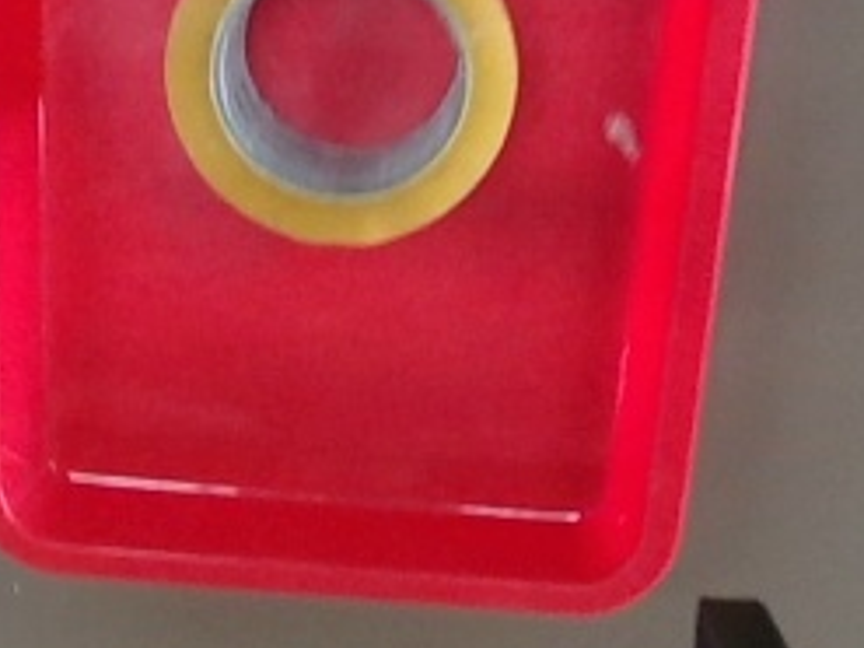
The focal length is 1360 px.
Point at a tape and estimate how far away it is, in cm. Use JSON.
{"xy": [309, 187], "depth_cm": 45.8}
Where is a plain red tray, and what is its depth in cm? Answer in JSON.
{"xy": [442, 411], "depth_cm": 51.5}
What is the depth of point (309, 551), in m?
0.510
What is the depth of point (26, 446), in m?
0.515
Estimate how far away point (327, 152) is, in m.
0.482
